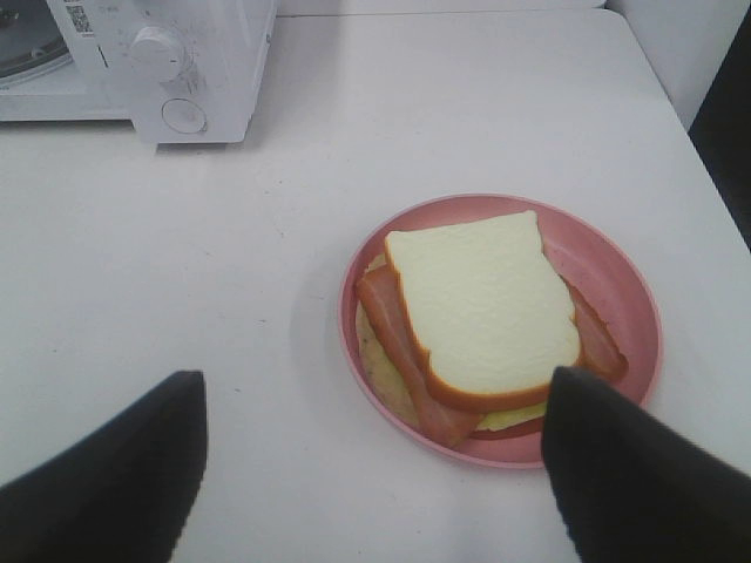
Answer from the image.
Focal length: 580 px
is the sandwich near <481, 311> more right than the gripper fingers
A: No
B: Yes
B: Yes
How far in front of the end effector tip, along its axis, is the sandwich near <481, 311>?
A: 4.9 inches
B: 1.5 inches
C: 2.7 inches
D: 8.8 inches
D: 8.8 inches
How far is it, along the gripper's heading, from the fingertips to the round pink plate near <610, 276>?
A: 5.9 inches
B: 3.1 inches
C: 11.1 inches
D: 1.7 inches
C: 11.1 inches
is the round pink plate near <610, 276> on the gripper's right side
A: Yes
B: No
A: Yes
